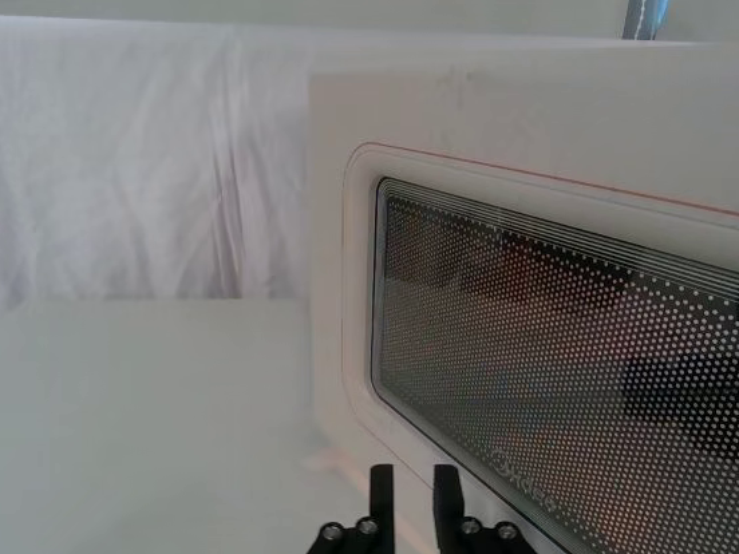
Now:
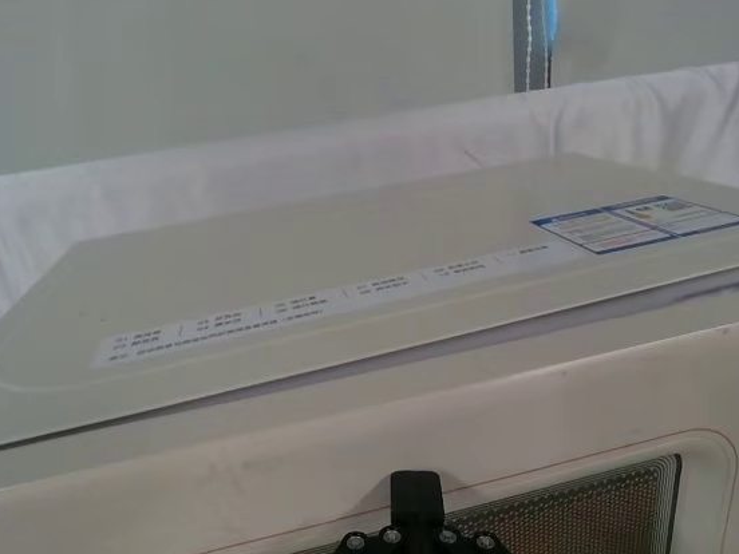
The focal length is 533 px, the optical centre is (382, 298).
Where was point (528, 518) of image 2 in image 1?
hidden
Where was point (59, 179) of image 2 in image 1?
[285, 33]
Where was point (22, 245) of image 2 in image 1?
[247, 77]
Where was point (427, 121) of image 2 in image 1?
[565, 44]
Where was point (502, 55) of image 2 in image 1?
[614, 29]
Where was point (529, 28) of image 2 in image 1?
[642, 9]
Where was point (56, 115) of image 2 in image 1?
[249, 11]
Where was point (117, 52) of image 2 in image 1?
out of view
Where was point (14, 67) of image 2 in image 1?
out of view
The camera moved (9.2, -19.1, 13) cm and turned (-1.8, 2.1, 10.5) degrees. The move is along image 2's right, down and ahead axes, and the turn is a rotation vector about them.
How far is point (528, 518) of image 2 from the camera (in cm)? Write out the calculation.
In image 1: hidden, so can't triangulate
Estimated depth ≈ 19.3 cm
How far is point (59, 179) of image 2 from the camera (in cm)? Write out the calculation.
In image 1: (285, 33)
Lens distortion: small
Corrected for the turn = (285, 33) rotated by (1.8, -2.1, -10.5) degrees = (213, 34)
Parallax in x = 213 − 59 = 154 px
Pixels from centre = 213 − 382 = -169 px
Depth = (focal length × move right − pixels from centre × move ahead) / parallax = (533 × 9.2 − (-169) × 13) / 154 = (4903.6 − (-2197)) / 154 = 7100.6 / 154 = 46.1 cm
